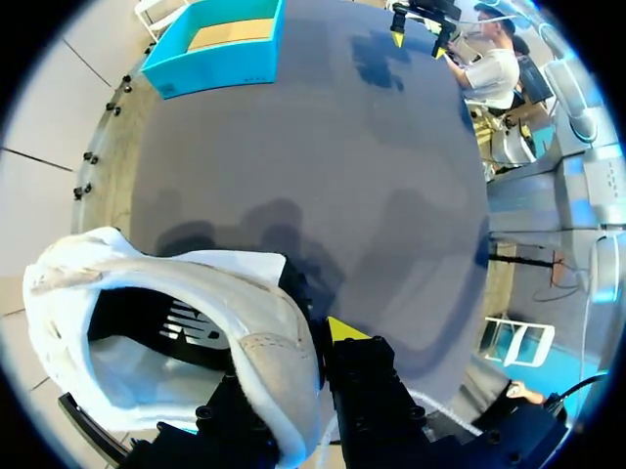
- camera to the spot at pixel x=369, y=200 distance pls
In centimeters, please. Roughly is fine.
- 41cm
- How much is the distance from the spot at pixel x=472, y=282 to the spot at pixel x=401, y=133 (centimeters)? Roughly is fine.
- 46cm
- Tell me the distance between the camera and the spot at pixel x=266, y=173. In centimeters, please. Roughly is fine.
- 39cm
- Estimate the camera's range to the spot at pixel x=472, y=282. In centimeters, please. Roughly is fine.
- 46cm
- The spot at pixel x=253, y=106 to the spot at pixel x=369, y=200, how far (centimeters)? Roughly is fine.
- 33cm
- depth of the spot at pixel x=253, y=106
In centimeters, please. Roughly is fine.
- 38cm
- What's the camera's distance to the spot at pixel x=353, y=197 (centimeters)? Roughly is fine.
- 41cm
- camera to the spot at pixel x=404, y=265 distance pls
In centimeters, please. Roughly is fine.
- 42cm
